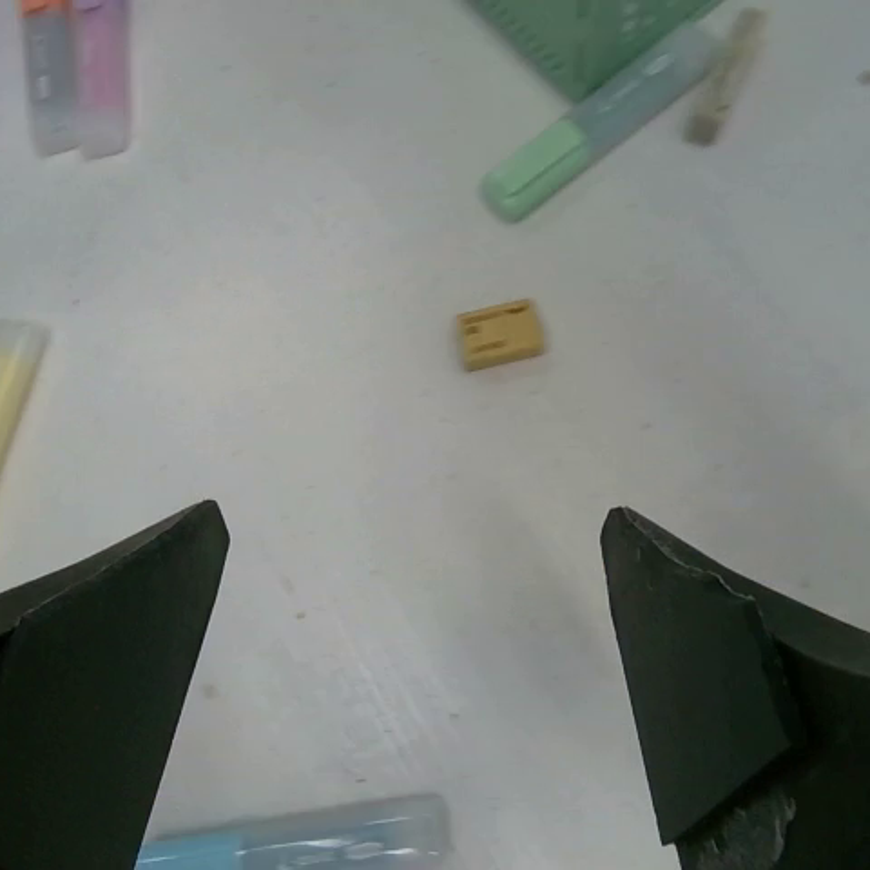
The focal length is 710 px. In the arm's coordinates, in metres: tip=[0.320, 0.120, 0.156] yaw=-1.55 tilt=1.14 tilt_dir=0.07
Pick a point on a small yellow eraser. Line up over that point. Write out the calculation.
Small yellow eraser: at (501, 336)
Where the gripper would land: (464, 574)
Error right in the picture ~ 0.016 m
Error up in the picture ~ 0.093 m
Picture right, in the arm's axes = (cos(yaw), sin(yaw)) = (cos(-1.55), sin(-1.55)) = (0.021, -1.000)
Picture up, in the arm's axes = (-sin(yaw), cos(yaw)) = (1.000, 0.021)
Move = error right * picture right + error up * picture up = 0.016 * (0.021, -1.000) + 0.093 * (1.000, 0.021) = (0.093, -0.014) m
New position = tip + move = (0.320, 0.120) + (0.093, -0.014) = (0.413, 0.106) m
Length of the move = sqrt(0.093**2 + (-0.014)**2) = 0.094 m
Lined up already (within 0.02 m)? 0.094 >= 0.02, so no
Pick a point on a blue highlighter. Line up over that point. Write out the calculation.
Blue highlighter: at (299, 838)
Where the gripper would land: (464, 574)
Error right in the picture ~ -0.062 m
Error up in the picture ~ -0.099 m
Picture right, in the arm's axes = (cos(yaw), sin(yaw)) = (cos(-1.55), sin(-1.55)) = (0.021, -1.000)
Picture up, in the arm's axes = (-sin(yaw), cos(yaw)) = (1.000, 0.021)
Move = error right * picture right + error up * picture up = -0.062 * (0.021, -1.000) + (-0.099) * (1.000, 0.021) = (-0.100, 0.060) m
New position = tip + move = (0.320, 0.120) + (-0.100, 0.060) = (0.220, 0.180) m
Length of the move = sqrt((-0.100)**2 + 0.060**2) = 0.117 m
Lined up already (within 0.02 m)? 0.117 >= 0.02, so no
